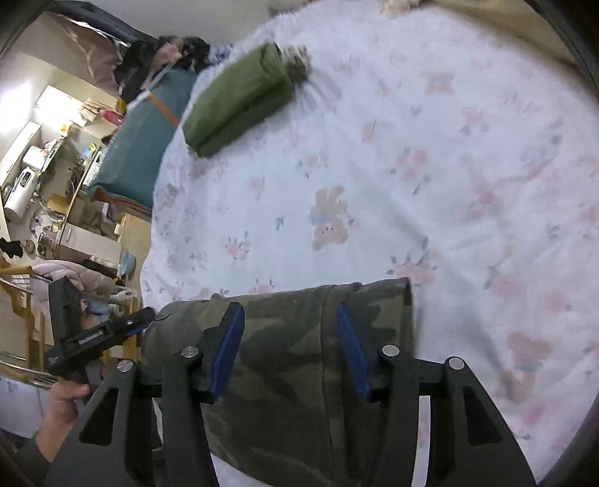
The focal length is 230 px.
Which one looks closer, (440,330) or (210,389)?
(210,389)

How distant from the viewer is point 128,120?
524mm

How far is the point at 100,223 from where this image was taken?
2.151 meters

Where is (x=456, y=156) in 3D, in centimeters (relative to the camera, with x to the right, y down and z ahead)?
(17.7, -9.8, 18.2)

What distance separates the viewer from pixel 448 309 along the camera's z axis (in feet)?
0.512

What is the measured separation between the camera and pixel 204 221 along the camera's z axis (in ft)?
1.342

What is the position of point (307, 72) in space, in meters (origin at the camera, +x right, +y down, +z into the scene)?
(0.034, -0.352, 0.361)

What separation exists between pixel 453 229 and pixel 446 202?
2.8 cm

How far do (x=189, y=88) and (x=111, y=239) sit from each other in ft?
7.358

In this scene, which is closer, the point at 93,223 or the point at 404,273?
the point at 404,273

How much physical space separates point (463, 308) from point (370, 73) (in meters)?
0.362

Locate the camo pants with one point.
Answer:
[300, 330]

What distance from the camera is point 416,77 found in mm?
230

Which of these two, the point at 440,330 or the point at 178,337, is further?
the point at 178,337

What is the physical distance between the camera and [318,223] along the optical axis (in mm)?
269

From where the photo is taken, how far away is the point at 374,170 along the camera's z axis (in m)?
0.241

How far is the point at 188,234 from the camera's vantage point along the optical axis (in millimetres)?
429

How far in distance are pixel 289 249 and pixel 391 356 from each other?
220 mm
